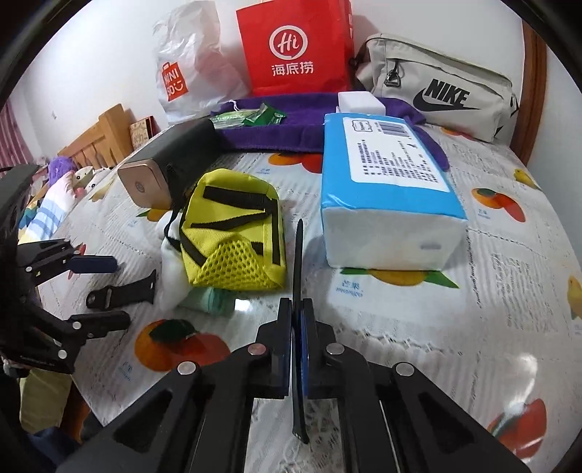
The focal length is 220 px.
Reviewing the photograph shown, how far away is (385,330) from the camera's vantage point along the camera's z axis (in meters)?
0.120

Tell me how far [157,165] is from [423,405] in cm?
26.9

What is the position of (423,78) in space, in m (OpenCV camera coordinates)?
(0.239, -0.317, 0.277)

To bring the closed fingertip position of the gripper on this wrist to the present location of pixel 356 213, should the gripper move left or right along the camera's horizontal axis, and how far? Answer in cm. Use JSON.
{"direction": "right", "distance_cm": 3.0}

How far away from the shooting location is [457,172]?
222mm

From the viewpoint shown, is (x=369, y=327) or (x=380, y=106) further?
(x=380, y=106)

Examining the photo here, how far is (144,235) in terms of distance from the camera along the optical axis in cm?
20.0

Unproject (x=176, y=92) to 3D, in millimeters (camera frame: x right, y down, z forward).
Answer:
(-288, -375, 389)

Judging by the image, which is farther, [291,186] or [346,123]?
[291,186]

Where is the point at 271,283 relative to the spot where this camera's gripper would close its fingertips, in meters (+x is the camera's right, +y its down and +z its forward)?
(-0.015, -0.015, 0.001)

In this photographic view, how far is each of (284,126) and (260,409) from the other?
276 mm

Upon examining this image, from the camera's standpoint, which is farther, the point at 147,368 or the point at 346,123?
the point at 346,123

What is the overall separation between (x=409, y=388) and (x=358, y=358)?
0.074ft

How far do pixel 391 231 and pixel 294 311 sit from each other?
0.226ft

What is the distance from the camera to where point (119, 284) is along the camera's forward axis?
16.1 centimetres

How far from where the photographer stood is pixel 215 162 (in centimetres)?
28.2

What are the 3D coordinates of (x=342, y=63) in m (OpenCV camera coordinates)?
(0.092, -0.368, 0.329)

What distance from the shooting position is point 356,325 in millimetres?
125

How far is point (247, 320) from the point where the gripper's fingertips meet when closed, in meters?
0.034

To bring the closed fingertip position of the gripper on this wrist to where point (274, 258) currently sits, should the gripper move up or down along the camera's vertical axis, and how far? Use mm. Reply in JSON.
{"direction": "up", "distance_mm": 29}

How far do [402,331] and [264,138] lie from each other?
0.839 ft

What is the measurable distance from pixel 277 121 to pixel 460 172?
29.5cm

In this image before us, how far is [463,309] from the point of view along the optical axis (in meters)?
0.118

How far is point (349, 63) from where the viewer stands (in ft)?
1.127

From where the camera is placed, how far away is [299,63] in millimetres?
352

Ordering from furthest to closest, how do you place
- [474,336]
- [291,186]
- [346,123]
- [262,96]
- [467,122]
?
[262,96], [467,122], [291,186], [346,123], [474,336]

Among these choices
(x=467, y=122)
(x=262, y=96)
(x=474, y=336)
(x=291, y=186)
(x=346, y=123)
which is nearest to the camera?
(x=474, y=336)
